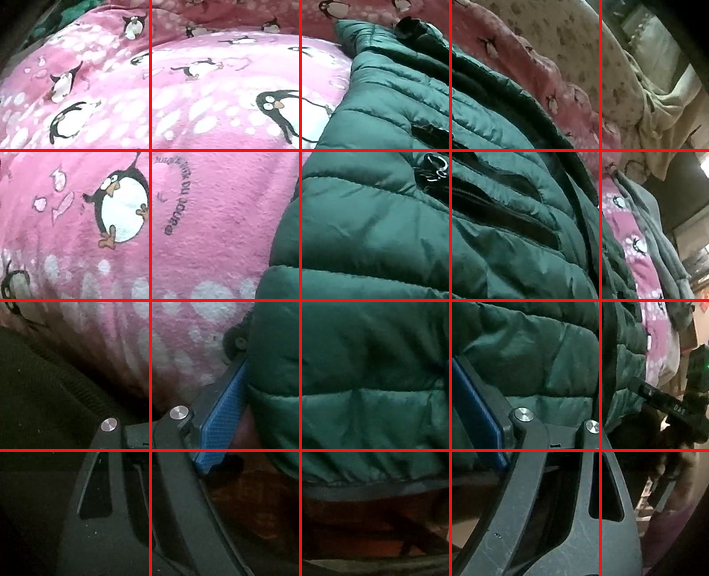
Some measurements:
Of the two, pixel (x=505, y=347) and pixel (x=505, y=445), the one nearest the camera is pixel (x=505, y=445).
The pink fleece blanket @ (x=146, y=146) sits 4.1 in from the camera.
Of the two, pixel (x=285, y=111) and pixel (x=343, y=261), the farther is pixel (x=285, y=111).
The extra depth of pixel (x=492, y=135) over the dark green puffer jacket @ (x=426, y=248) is 2.7 in.
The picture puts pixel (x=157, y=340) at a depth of 3.7 in.
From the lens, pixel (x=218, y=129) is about 4.5 in away.
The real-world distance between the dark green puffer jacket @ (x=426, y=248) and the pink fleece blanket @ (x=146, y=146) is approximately 6.1 in.
